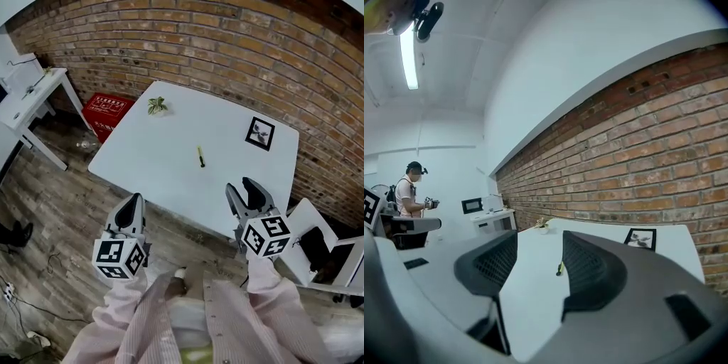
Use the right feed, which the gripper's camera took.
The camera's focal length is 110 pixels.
Input: Find the distance between the knife at (559, 268) and the camera. Measure in mm. Answer in JSON.
Output: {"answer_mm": 278}
Input: From this vantage point, how far off is pixel (474, 128)? Measure in mm. Answer in JSON.
Output: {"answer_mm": 1990}
Input: Camera-wise, pixel (568, 167) or pixel (480, 183), which is closer? Answer in JSON.
Output: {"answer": "pixel (568, 167)"}
Input: From where this photo was taken, how far away is pixel (559, 138)? Measure in mm. Answer in JSON.
Output: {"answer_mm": 715}
Input: Depth of pixel (486, 106) from the viewer? Measure in mm. Answer in JSON.
Output: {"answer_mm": 1850}
Input: I'm trying to figure out if pixel (573, 92) or pixel (544, 187) is closer to the camera. Which? Answer in JSON.
Output: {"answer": "pixel (573, 92)"}
